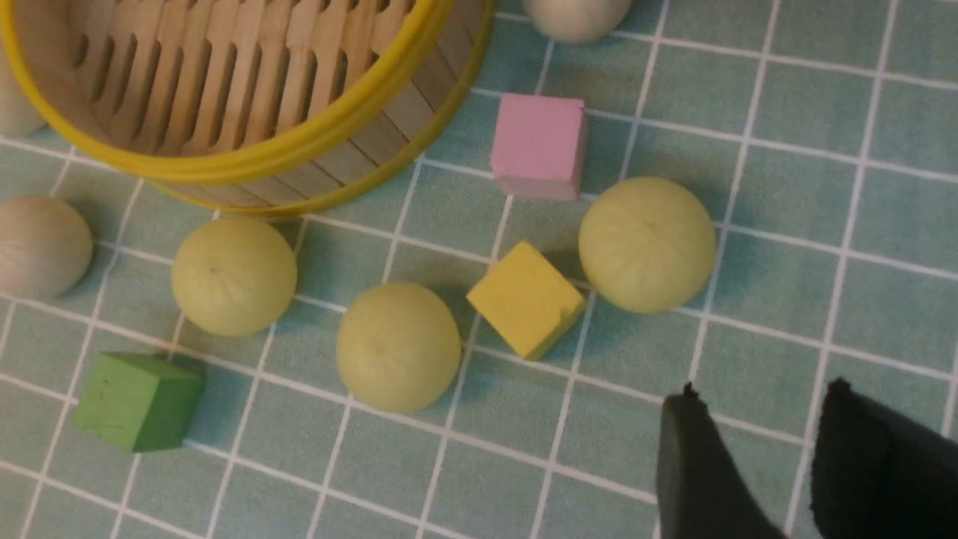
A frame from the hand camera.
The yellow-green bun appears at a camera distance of 0.26 m.
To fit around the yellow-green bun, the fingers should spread 0.05 m.
